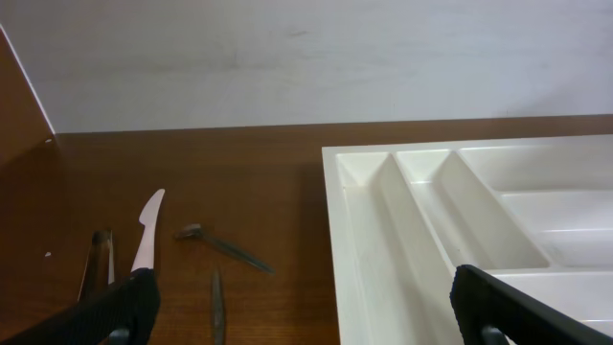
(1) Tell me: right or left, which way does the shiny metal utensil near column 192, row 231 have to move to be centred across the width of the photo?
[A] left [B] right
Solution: B
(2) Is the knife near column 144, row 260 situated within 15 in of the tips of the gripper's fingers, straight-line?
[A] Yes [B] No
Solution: A
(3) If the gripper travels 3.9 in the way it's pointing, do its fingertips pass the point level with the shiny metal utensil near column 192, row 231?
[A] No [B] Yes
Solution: A
